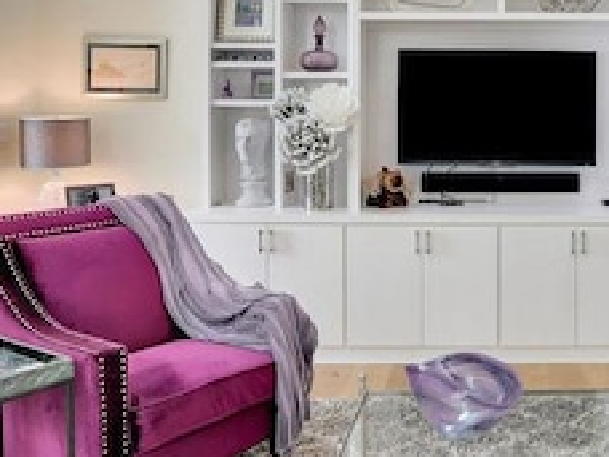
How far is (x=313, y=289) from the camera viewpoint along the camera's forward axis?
414 centimetres

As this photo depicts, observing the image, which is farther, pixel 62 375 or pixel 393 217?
pixel 393 217

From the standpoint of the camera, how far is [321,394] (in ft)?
12.3

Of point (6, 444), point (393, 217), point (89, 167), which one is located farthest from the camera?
point (89, 167)

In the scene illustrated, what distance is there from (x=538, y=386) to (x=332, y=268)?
3.79ft

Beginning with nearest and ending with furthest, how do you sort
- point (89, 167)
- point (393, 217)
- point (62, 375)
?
point (62, 375) < point (393, 217) < point (89, 167)

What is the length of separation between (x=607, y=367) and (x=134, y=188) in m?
2.75

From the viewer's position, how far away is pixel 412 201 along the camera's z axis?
444cm

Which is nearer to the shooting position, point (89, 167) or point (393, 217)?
point (393, 217)

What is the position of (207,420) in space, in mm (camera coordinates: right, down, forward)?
(-269, 586, 2753)

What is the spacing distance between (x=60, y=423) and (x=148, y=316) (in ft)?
1.80

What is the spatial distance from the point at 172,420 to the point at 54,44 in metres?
2.88

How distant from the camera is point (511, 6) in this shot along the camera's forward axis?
4.22 meters

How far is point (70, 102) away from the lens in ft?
16.0

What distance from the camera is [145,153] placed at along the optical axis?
483cm

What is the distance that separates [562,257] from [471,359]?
1616 mm

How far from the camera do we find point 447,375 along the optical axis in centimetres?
236

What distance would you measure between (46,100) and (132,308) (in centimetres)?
226

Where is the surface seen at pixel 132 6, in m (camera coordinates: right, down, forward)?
(-0.92, -1.24, 4.75)

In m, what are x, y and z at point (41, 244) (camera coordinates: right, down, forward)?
(-0.82, 0.04, 2.96)

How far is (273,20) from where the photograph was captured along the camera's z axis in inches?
175

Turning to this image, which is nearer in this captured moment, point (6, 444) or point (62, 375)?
point (62, 375)

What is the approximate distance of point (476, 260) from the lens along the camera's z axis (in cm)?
394
